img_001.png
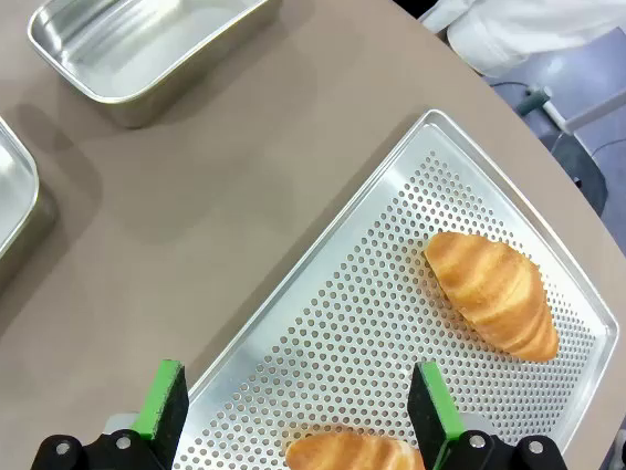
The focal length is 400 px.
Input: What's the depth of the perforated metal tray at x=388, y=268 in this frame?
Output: Roughly 0.284 metres.
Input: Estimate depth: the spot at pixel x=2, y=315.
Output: The spot at pixel x=2, y=315 sits about 0.213 metres away.
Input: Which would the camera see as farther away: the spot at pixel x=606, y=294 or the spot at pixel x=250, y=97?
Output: Probably the spot at pixel x=606, y=294.
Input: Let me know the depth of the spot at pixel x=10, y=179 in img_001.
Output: About 0.226 metres from the camera.
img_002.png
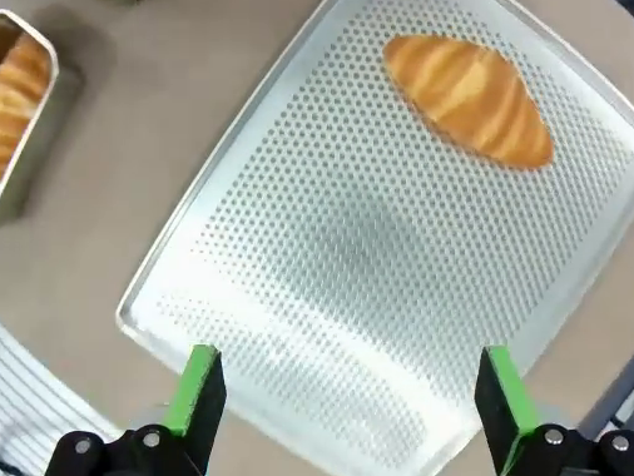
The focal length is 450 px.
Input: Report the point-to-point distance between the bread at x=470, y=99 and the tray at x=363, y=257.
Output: 0.143 metres
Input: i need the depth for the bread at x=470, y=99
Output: It's about 0.283 metres away.
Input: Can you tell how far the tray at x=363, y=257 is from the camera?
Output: The tray at x=363, y=257 sits about 0.349 metres away.
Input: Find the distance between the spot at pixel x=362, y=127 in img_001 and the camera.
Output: It's about 0.302 metres away.
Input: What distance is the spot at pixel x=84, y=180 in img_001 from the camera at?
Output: The camera is 0.245 metres from the spot at pixel x=84, y=180 in img_001.
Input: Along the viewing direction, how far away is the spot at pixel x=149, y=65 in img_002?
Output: It's 0.346 metres away.
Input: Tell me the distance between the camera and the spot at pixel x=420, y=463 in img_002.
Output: Its depth is about 0.365 metres.
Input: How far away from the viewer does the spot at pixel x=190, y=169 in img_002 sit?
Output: 0.354 metres or so.
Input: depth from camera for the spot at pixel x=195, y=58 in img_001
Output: Close to 0.231 metres.
